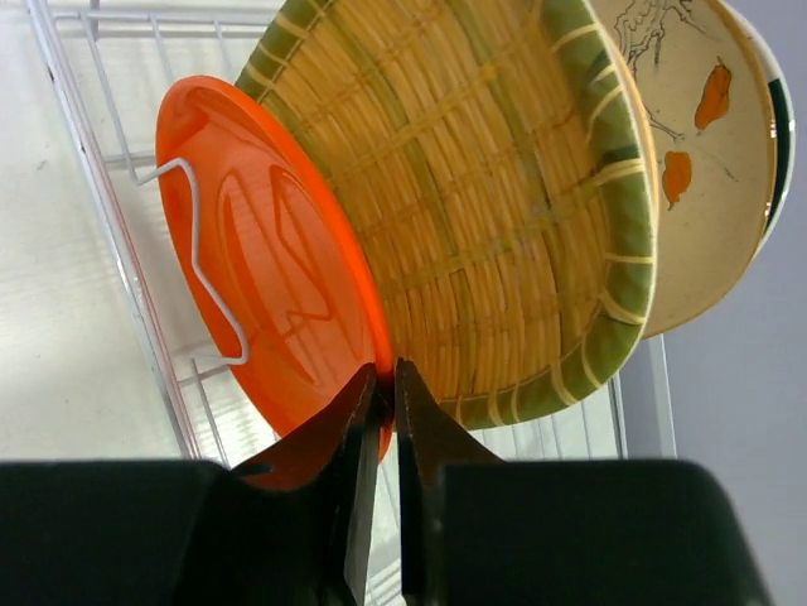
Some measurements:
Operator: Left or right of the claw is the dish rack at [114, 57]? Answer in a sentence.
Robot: In this image, the dish rack at [114, 57] sits on the gripper's left.
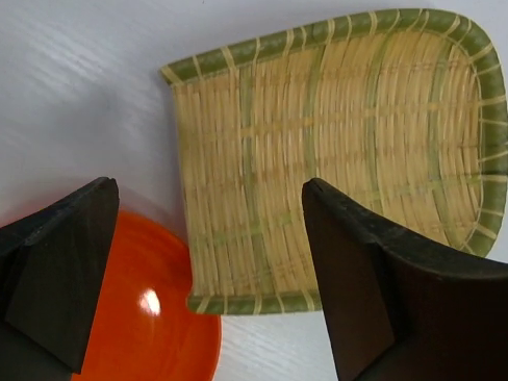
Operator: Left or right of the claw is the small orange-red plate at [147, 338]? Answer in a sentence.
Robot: In this image, the small orange-red plate at [147, 338] sits on the gripper's left.
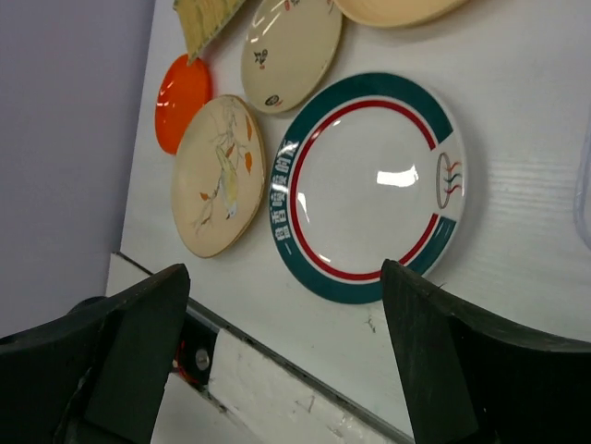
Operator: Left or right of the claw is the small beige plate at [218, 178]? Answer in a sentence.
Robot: In this image, the small beige plate at [218, 178] sits on the gripper's left.
